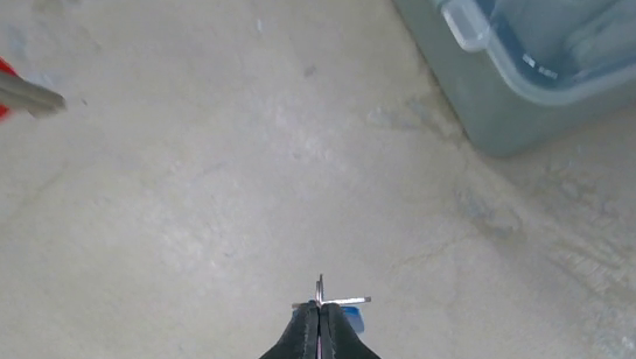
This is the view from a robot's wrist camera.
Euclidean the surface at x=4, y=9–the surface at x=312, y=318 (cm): 39
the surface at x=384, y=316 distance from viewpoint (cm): 30
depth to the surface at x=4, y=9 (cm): 39
